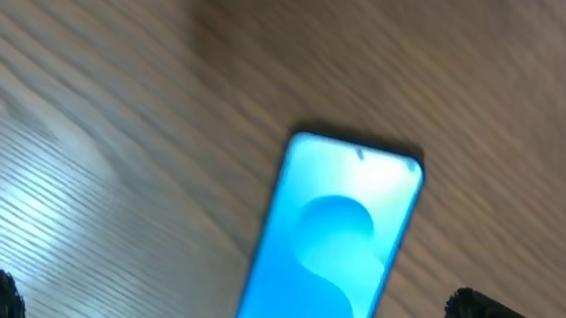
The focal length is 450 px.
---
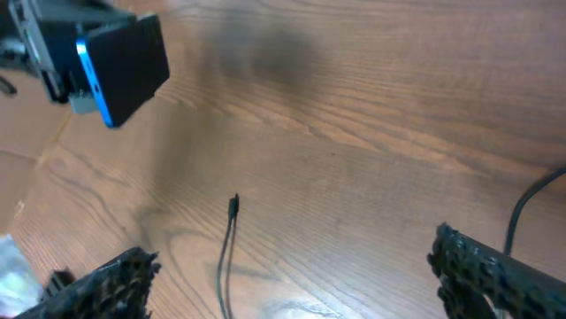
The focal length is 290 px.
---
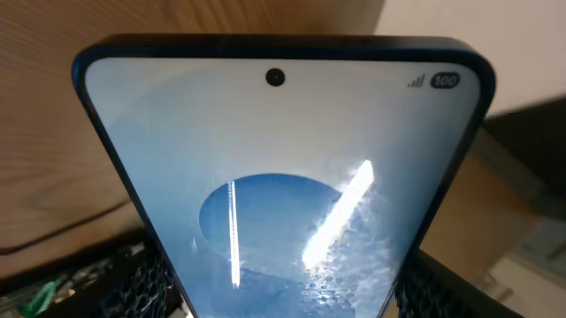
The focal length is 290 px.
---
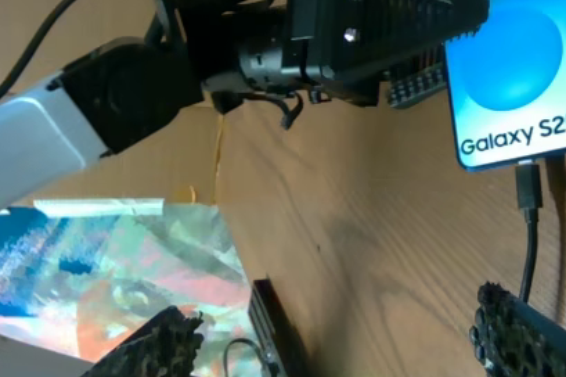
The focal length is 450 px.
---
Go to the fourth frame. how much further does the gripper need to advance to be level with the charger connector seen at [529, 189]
approx. 13.9 cm
